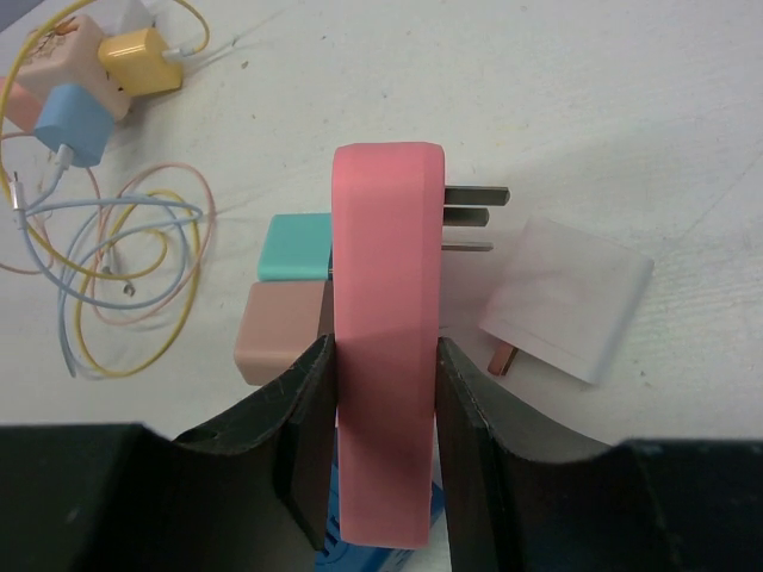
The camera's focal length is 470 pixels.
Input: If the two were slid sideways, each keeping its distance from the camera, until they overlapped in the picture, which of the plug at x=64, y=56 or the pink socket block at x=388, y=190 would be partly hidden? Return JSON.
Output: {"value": "the plug"}
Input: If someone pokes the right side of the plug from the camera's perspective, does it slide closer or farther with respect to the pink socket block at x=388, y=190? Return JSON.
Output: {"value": "farther"}
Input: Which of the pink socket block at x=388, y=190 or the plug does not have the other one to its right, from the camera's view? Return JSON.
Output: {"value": "the pink socket block"}
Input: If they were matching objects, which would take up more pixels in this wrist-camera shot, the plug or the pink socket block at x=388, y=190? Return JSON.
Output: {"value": "the pink socket block"}
